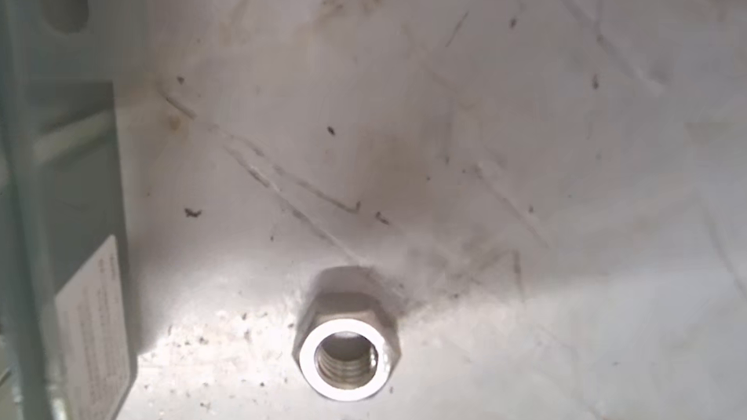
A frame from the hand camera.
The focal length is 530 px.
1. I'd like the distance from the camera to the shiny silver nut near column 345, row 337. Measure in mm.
125
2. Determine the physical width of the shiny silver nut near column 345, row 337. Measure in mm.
23
